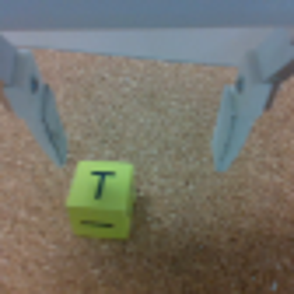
How wide is the yellow block, for grasping purposes? Answer: ~3.6 cm.
Looking at this photo, what's the depth of the yellow block? Answer: ~21.4 cm.
